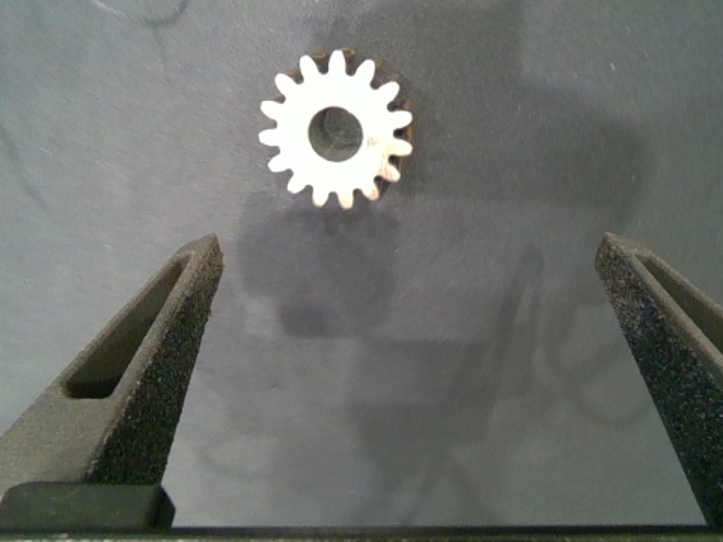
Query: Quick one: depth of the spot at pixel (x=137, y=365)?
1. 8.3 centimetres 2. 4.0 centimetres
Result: 1
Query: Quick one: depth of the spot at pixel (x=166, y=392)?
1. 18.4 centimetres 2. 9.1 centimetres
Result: 2
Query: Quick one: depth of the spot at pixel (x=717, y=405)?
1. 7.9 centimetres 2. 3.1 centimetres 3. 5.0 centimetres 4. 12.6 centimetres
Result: 1
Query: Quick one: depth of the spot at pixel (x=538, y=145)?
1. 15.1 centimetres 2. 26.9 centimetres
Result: 1
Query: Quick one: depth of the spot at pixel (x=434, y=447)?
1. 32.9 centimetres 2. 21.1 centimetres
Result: 2
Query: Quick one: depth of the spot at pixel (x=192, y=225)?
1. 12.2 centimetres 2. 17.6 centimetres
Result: 2
